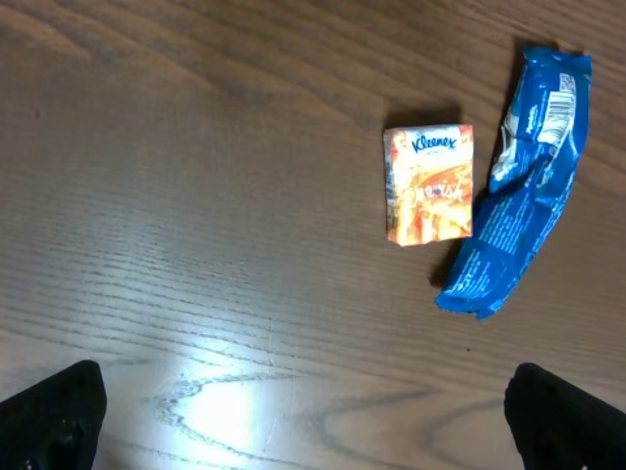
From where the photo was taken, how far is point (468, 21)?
11.08 inches

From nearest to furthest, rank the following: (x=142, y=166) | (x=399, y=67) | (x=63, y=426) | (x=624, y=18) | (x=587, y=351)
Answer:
1. (x=63, y=426)
2. (x=142, y=166)
3. (x=399, y=67)
4. (x=624, y=18)
5. (x=587, y=351)

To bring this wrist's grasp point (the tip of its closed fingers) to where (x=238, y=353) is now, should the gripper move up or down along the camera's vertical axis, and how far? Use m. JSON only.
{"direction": "down", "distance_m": 0.049}

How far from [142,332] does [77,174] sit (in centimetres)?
10.9

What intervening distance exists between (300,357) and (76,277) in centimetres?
16.0

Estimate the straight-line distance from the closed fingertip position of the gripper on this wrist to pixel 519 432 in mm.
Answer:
49

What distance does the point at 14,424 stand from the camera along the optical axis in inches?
2.65

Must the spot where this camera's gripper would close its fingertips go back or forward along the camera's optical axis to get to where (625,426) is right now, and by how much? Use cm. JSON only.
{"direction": "back", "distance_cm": 2.9}

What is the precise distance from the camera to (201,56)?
0.252 m

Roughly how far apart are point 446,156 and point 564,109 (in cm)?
8.2

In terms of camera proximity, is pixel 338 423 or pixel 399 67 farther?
pixel 338 423

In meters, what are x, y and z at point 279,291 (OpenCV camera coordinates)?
(-0.023, 0.039, 0.294)

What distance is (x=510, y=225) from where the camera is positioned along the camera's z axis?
0.285m

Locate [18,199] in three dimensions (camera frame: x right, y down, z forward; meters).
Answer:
(-0.176, -0.021, 0.246)

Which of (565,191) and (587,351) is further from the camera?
(587,351)

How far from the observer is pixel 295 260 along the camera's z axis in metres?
0.292

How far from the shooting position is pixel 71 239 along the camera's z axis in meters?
0.258

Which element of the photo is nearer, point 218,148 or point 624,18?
point 218,148

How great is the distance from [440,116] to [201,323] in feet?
0.706

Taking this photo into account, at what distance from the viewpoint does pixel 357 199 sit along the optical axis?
0.292 meters

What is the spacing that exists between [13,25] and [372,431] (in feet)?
1.185

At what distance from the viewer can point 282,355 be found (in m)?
0.305

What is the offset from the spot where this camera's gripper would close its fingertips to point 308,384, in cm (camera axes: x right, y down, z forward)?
(0.0, 7.7, 22.0)

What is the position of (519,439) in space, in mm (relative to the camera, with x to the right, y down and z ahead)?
(45, 44, 92)

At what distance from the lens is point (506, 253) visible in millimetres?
288

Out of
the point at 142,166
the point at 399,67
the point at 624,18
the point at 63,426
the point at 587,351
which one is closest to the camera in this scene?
the point at 63,426

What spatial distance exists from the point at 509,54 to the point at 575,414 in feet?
0.924
